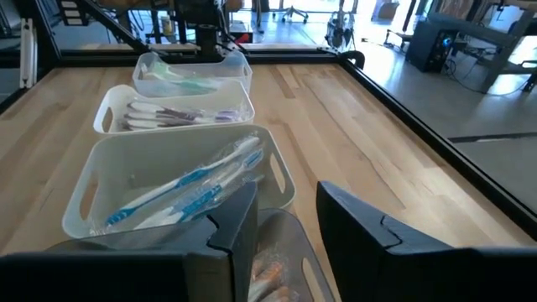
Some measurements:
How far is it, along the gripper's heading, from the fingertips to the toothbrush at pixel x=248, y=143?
Estimated 0.208 metres.
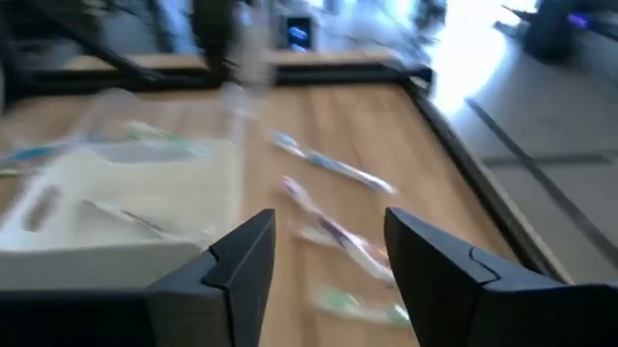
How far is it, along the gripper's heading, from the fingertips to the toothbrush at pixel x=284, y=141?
Estimated 0.368 metres.
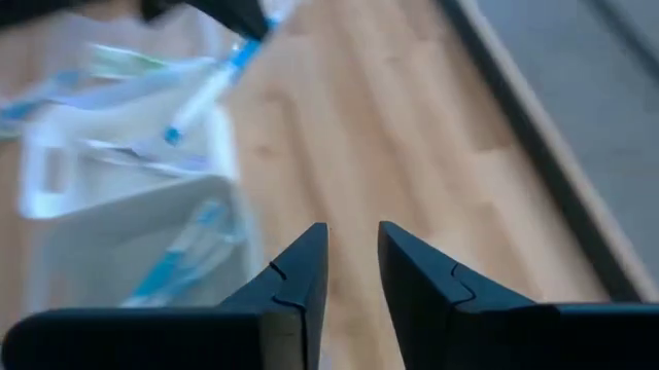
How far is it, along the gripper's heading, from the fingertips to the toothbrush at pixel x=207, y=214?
Estimated 0.184 metres.
